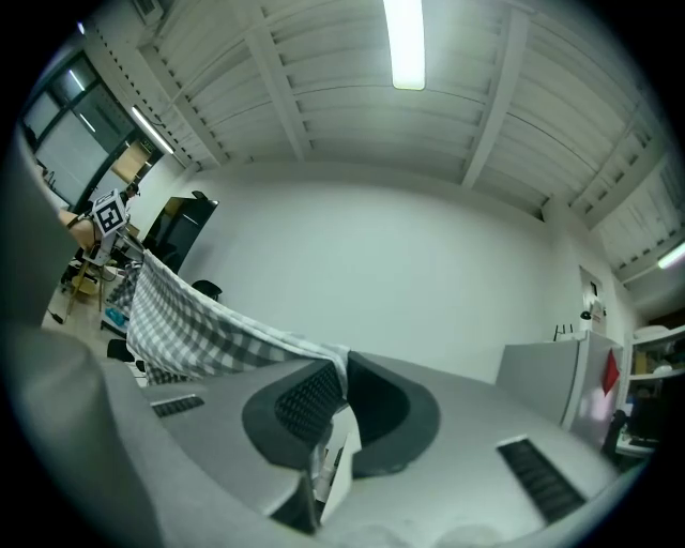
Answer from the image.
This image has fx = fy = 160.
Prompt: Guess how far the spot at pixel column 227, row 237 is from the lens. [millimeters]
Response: The depth is 1334 mm.

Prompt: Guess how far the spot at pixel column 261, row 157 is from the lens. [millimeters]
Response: The depth is 1885 mm.

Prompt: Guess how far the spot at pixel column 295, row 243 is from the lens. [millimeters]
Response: The depth is 1151 mm.

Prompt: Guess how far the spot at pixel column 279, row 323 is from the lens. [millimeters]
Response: The depth is 944 mm.

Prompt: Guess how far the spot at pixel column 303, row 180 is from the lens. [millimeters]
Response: The depth is 1438 mm.

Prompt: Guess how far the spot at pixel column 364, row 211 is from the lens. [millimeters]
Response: The depth is 1159 mm.

